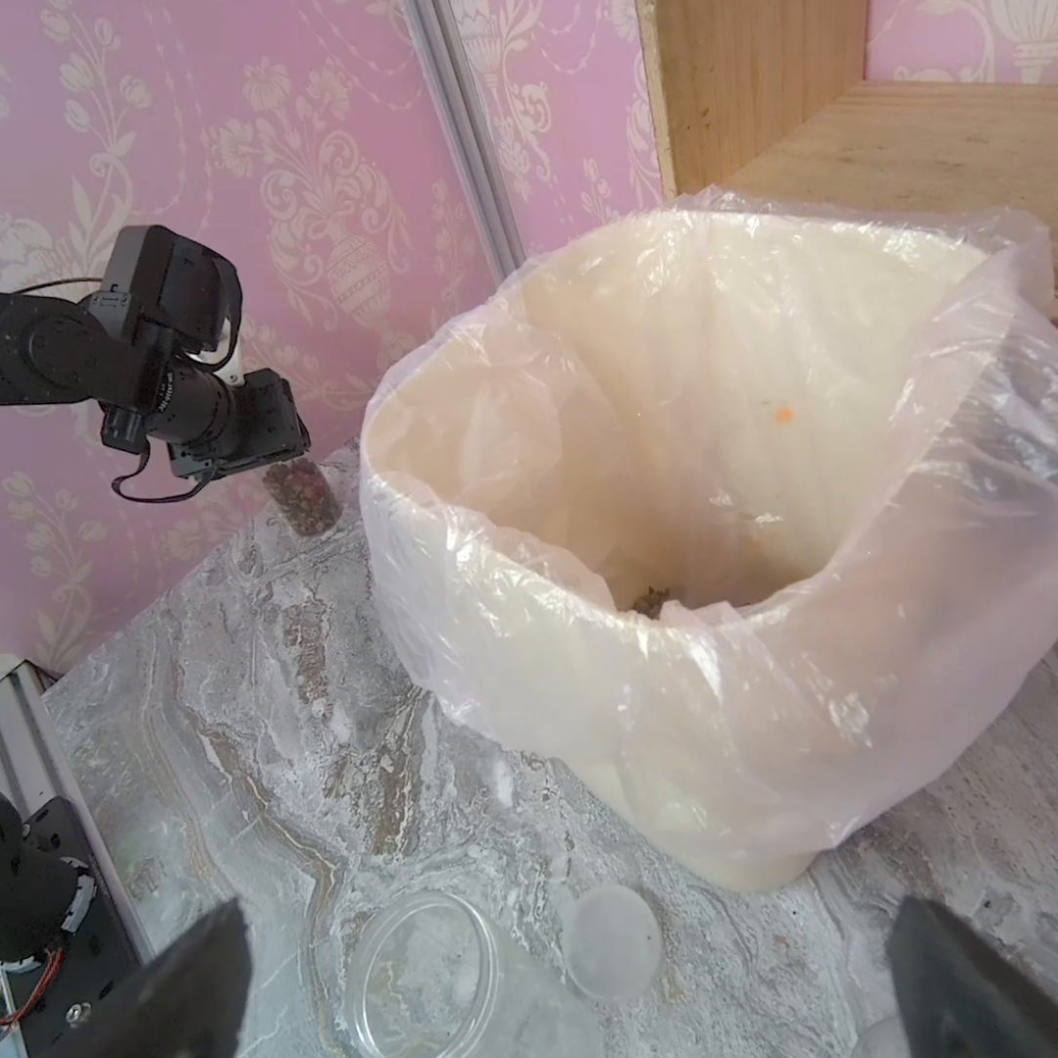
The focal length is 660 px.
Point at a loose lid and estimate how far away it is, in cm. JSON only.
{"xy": [609, 940], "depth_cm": 37.3}
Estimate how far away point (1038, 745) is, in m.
0.382
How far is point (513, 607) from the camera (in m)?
0.201
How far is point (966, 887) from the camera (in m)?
0.350
